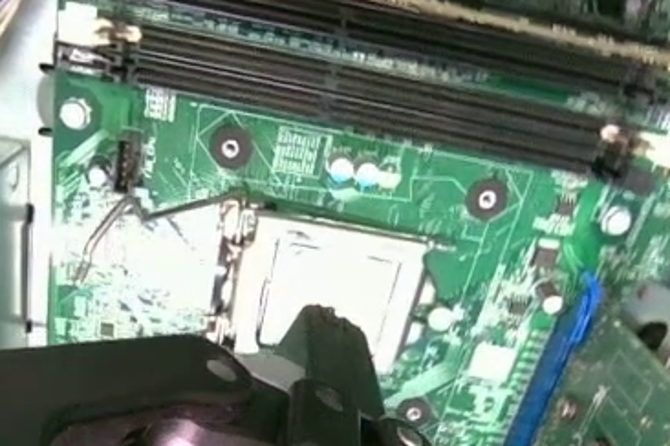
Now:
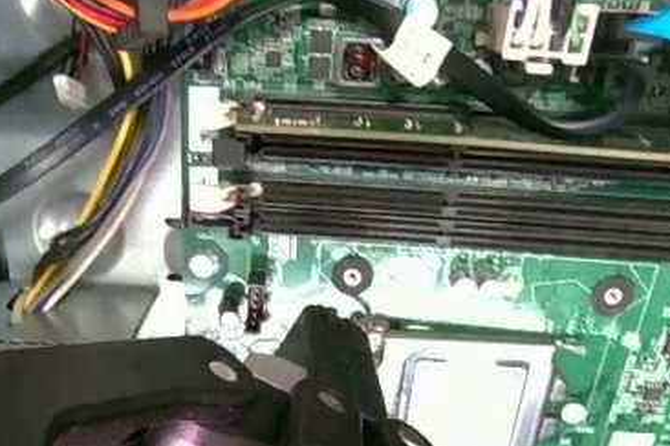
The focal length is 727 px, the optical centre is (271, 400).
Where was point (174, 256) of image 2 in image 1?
[47, 107]
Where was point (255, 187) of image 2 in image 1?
[133, 31]
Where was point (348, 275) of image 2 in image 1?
[227, 145]
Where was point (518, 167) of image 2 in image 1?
[404, 45]
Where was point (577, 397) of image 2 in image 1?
[445, 303]
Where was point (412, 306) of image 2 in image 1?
[290, 186]
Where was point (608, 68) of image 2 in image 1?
out of view
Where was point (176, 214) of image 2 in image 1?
[49, 56]
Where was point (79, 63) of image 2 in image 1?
out of view
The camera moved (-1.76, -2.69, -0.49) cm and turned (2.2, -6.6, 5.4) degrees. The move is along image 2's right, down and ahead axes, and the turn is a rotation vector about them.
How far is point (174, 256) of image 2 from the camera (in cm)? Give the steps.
In image 1: (47, 107)
Lens distortion: small
With the camera's turn undone = (47, 107) rotated by (-2.2, 6.6, -5.4) degrees = (114, 165)
Disparity in y = 165 − 256 = -91 px
Pixels from centre = 165 − 400 = -235 px
Depth = (focal length × move down − pixels from centre × move ahead) / disparity = (727 × (-2.69) − (-235) × (-0.49)) / (-91) = (-1955.63 − 115.15) / (-91) = -2070.78 / (-91) = 22.8 cm
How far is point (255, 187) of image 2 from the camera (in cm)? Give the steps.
In image 1: (133, 31)
Lens distortion: small
With the camera's turn undone = (133, 31) rotated by (-2.2, 6.6, -5.4) degrees = (188, 82)
Disparity in y = 82 − 187 = -105 px
Pixels from centre = 82 − 400 = -318 px
Depth = (focal length × move down − pixels from centre × move ahead) / disparity = (727 × (-2.69) − (-318) × (-0.49)) / (-105) = (-1955.63 − 155.82) / (-105) = -2111.45 / (-105) = 20.1 cm
